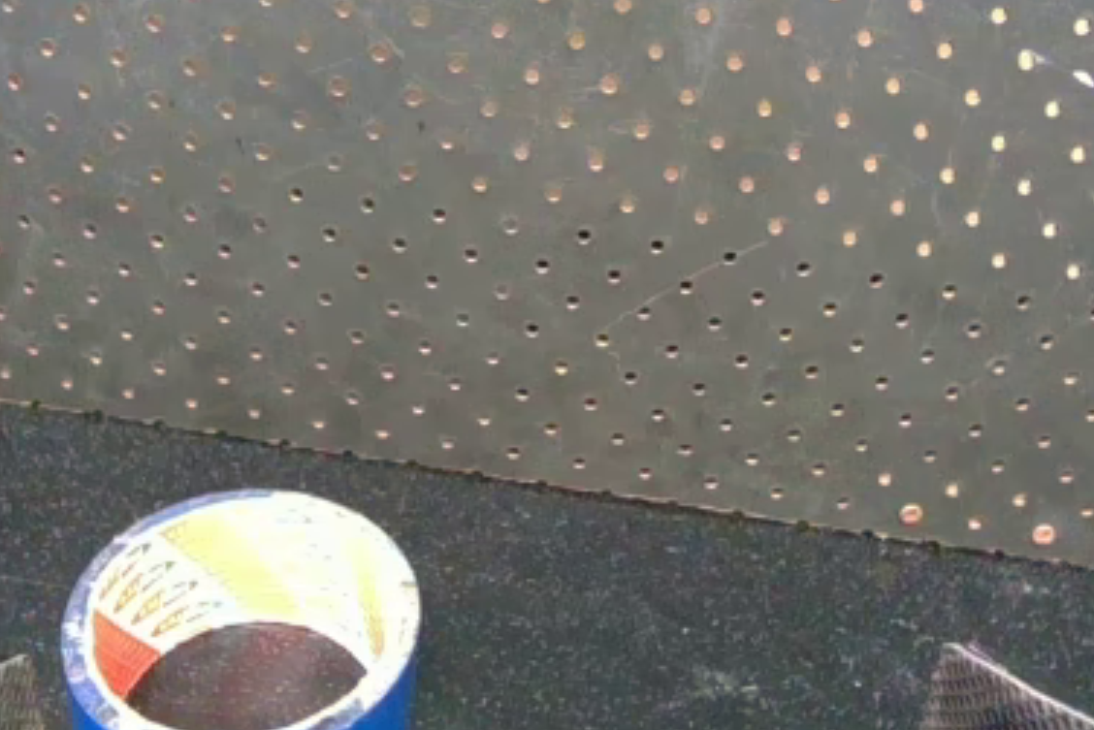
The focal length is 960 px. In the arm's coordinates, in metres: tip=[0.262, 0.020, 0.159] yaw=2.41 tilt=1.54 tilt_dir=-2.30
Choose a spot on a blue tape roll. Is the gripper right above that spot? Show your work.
Blue tape roll: pixel (248, 679)
Going straight down, the gripper lands: below the picture
Error right in the picture ≈ -0.057 m
Error up in the picture ≈ 0.126 m
Picture right, in the arm's axes = (cos(yaw), sin(yaw)) = (cos(2.41), sin(2.41)) = (-0.744, 0.668)
Picture up, in the arm's axes = (-sin(yaw), cos(yaw)) = (-0.668, -0.744)
Move = error right × picture right + error up × picture up = -0.057 × (-0.744, 0.668) + 0.126 × (-0.668, -0.744) = (-0.042, -0.132) m
New position = tip + move = (0.262, 0.020) + (-0.042, -0.132) = (0.220, -0.112) m
Distance to move = √((-0.042)² + (-0.132)²) = 0.139 m
Lined up (within 0.02 m)? 0.139 ≥ 0.02, so no
